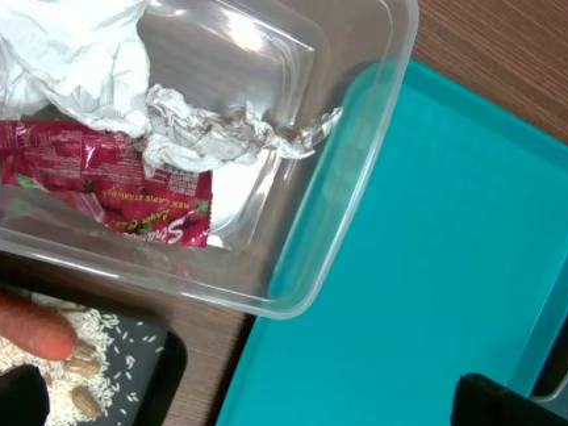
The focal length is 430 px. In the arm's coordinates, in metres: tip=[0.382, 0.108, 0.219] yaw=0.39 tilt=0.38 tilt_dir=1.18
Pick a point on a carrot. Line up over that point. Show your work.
Carrot: at (41, 333)
Where the gripper would land: (170, 239)
Offset right in the image: about -0.081 m
Offset up in the image: about -0.061 m
Image right, in the arm's axes = (cos(yaw), sin(yaw)) = (cos(0.39), sin(0.39)) = (0.925, 0.380)
Image up, in the arm's axes = (-sin(yaw), cos(yaw)) = (-0.380, 0.925)
Move = offset right * image right + offset up * image up = -0.081 * (0.925, 0.380) + (-0.061) * (-0.380, 0.925) = (-0.052, -0.087) m
Goal = tip + move = (0.382, 0.108) + (-0.052, -0.087) = (0.330, 0.021) m
Length of the move = sqrt((-0.052)^2 + (-0.087)^2) = 0.101 m
Lined up before moving (within 0.02 m)? 0.101 >= 0.02, so no
